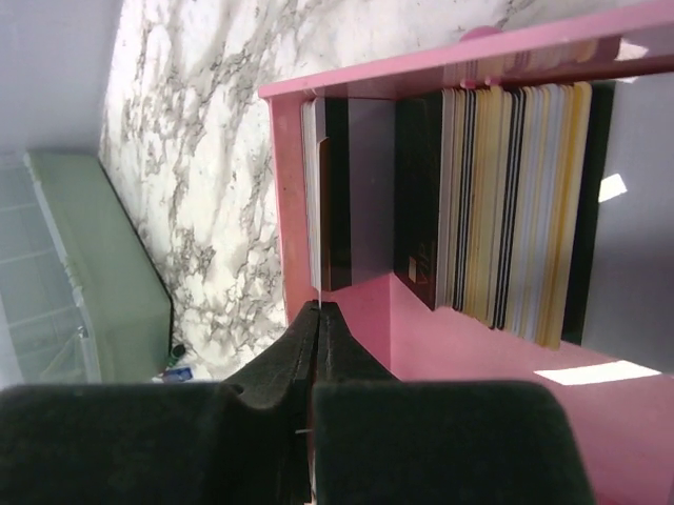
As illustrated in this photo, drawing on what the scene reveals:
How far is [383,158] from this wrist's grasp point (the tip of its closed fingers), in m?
0.08

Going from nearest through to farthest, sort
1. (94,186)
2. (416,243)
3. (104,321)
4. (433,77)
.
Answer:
(433,77), (416,243), (104,321), (94,186)

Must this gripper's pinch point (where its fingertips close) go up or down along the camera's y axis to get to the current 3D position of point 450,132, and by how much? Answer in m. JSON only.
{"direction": "up", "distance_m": 0.063}

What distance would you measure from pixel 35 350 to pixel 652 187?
61.4cm

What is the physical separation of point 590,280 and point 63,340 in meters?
0.58

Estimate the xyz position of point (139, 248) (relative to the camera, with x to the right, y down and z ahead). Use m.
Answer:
(-0.312, -0.010, 0.638)

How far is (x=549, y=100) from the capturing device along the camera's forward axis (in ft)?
0.40

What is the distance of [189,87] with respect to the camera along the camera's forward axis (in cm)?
39.0

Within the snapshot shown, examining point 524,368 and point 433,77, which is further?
point 524,368

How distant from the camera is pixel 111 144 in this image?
679mm

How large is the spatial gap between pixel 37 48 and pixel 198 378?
478mm

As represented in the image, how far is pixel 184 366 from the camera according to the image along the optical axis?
62.5cm

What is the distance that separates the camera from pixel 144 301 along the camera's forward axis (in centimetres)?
57.0

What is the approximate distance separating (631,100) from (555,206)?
34 mm

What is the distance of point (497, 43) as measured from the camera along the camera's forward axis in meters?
0.09

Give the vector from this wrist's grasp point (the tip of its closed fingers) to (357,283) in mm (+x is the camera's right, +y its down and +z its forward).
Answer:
(14, -6, 49)

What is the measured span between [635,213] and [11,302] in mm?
627

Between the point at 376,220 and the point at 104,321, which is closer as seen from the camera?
the point at 376,220

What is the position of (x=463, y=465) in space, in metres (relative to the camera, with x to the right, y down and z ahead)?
(0.009, 0.015, 0.029)

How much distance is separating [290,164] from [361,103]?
0.133ft

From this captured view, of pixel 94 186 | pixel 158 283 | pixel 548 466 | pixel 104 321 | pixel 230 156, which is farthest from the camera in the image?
pixel 94 186

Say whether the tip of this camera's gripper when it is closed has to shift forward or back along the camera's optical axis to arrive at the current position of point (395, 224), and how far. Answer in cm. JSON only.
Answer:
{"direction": "forward", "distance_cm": 5.1}

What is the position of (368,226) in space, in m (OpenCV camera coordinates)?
(0.013, -0.013, 0.193)

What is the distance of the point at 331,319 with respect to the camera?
122 mm

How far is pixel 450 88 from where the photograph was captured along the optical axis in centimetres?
14.4

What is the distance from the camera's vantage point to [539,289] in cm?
13.6

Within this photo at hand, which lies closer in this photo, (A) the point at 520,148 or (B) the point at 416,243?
(A) the point at 520,148
